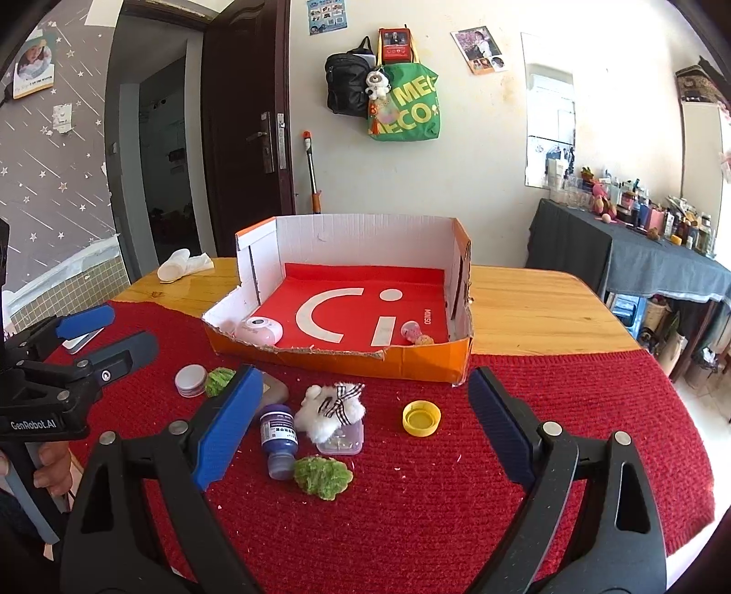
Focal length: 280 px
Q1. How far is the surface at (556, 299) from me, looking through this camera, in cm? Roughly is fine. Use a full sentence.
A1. The camera is separated from the surface at (556, 299) by 38 centimeters.

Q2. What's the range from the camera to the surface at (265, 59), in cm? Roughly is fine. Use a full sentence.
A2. The range from the camera to the surface at (265, 59) is 81 centimeters.

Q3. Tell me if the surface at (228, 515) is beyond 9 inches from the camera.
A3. no

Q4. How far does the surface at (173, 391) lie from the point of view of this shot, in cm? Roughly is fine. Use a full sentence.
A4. Seen from the camera, the surface at (173, 391) lies at a depth of 23 centimeters.

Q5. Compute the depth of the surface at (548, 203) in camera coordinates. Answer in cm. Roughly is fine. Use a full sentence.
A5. The surface at (548, 203) sits 107 centimeters from the camera.

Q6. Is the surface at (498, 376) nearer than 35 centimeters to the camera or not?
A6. yes

